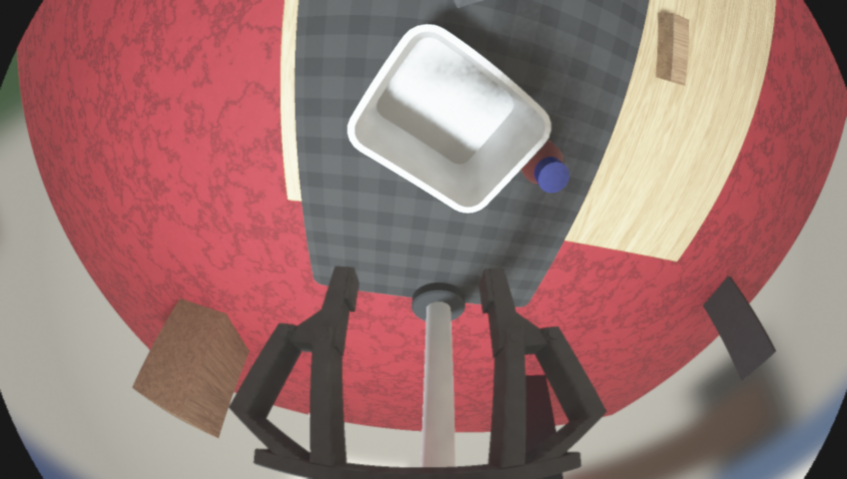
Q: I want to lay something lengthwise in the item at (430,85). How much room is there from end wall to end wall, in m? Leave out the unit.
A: 0.12
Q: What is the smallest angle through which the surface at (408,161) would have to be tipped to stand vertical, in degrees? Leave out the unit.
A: 0
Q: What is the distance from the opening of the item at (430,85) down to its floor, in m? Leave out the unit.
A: 0.10
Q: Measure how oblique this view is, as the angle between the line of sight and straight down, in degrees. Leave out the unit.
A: 39
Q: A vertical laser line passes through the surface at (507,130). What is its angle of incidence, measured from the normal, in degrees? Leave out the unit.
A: 90
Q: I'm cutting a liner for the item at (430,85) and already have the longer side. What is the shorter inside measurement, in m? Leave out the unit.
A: 0.10
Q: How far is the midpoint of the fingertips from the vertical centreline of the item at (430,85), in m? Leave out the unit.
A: 0.03
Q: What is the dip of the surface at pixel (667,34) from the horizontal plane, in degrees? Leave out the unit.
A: 90
